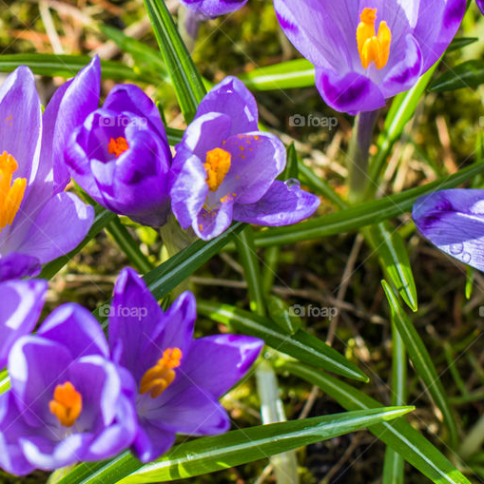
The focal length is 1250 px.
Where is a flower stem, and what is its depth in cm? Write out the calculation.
Location: (360, 155)
Endpoints: (355, 203), (365, 111)
Apparent span = sqrt((365 - 355)**2 + (203 - 111)**2) = 93 px
Actual span ~ 2.7 cm
Depth = focal length * actual span / apparent span = 1250 * 2.7 / 93 = 36.3 cm
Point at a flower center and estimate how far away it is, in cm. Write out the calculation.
Location: (6, 191)
Endpoints: (2, 230), (7, 152)
Apparent span = sqrt((7 - 2)**2 + (230 - 152)**2) = 78 px
Actual span ~ 1.9 cm
Depth = focal length * actual span / apparent span = 1250 * 1.9 / 78 = 30.4 cm
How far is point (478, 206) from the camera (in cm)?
31.5
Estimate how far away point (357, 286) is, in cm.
40.7
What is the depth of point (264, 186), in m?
0.298
